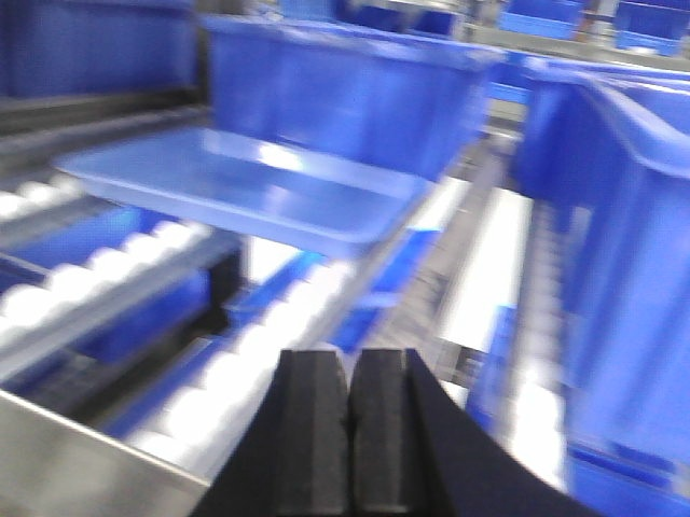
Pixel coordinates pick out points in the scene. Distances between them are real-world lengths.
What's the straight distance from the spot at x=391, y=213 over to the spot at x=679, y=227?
about 36.5 cm

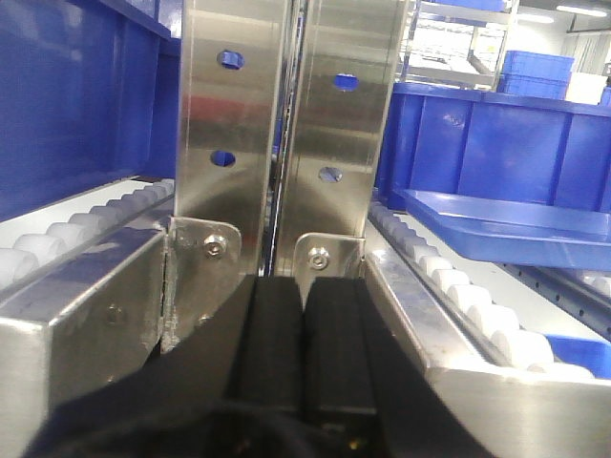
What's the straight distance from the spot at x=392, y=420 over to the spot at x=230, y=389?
about 2.3 cm

